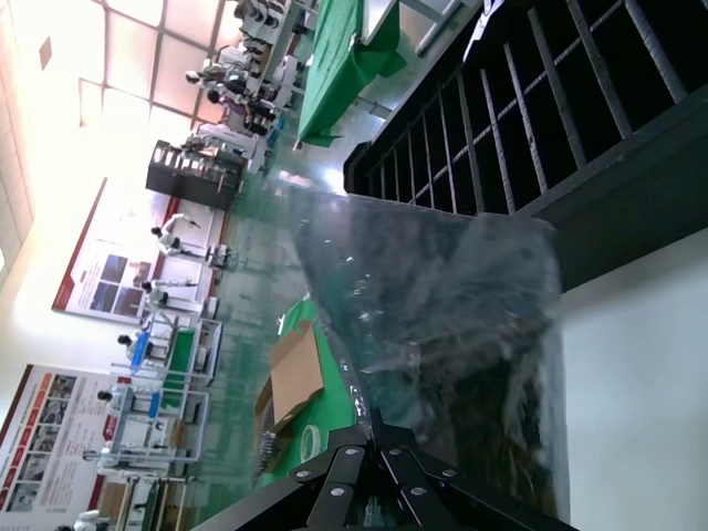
Which is more close to camera, the spot at pixel (x=214, y=342) or the spot at pixel (x=306, y=113)?
1) the spot at pixel (x=306, y=113) 2) the spot at pixel (x=214, y=342)
1
Distance, the spot at pixel (x=678, y=211) to the spot at pixel (x=73, y=437)?
1) 7.96 meters 2) 4.56 meters
1
Determine whether the spot at pixel (x=30, y=262) or the spot at pixel (x=683, y=298) is closer to the camera.
1) the spot at pixel (x=683, y=298) 2) the spot at pixel (x=30, y=262)
1
Find the distance between the spot at pixel (x=260, y=345) and the camera.
1) 4.62 meters 2) 13.67 meters 3) 7.95 meters 4) 2.69 meters
1
Quick one: the spot at pixel (x=73, y=437) or the spot at pixel (x=678, y=211), which is farther out from the camera?
1) the spot at pixel (x=73, y=437) 2) the spot at pixel (x=678, y=211)
1
Length of the straight line joining the spot at pixel (x=30, y=262) and the spot at pixel (x=306, y=113)?
1) 7.07 meters 2) 19.44 meters 3) 11.72 meters 4) 32.22 meters
1
